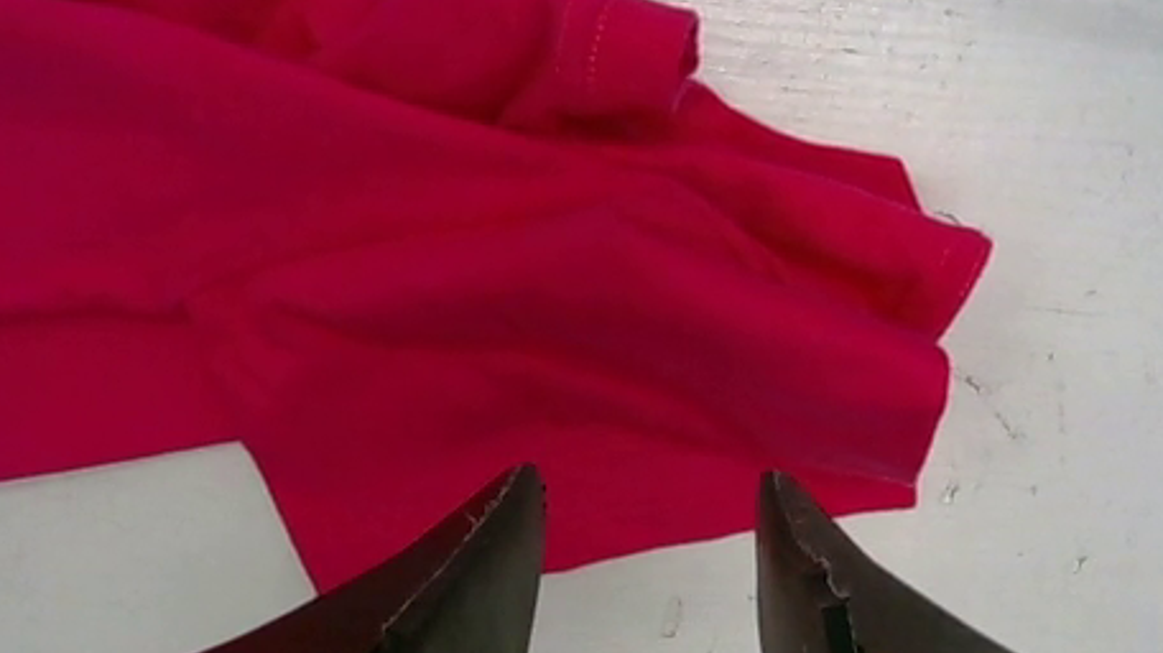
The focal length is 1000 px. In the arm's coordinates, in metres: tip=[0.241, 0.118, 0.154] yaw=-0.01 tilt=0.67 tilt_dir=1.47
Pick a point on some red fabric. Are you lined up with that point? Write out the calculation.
Red fabric: at (350, 190)
Where the gripper would land if lowered vertically: (634, 360)
Gap right in the picture ≈ -0.071 m
Gap up in the picture ≈ 0.041 m
Picture right, in the arm's axes = (cos(yaw), sin(yaw)) = (cos(-0.01), sin(-0.01)) = (1.000, -0.010)
Picture up, in the arm's axes = (-sin(yaw), cos(yaw)) = (0.010, 1.000)
Move = gap right × picture right + gap up × picture up = -0.071 × (1.000, -0.010) + 0.041 × (0.010, 1.000) = (-0.071, 0.042) m
Target = tip + move = (0.241, 0.118) + (-0.071, 0.042) = (0.170, 0.160) m
Distance to move = √((-0.071)² + 0.042²) = 0.082 m
Lined up (within 0.02 m)? 0.082 ≥ 0.02, so no
